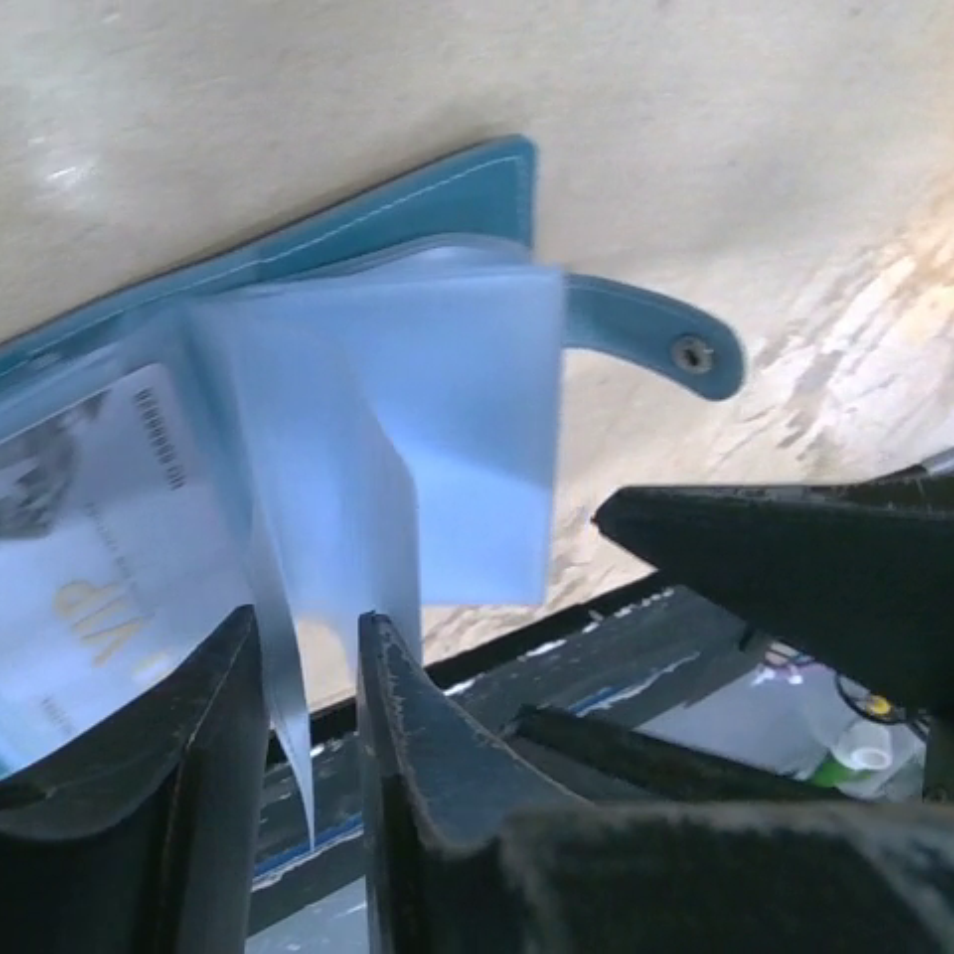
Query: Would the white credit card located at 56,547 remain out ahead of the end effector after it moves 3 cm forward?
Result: No
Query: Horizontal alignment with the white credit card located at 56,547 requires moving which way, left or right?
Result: left
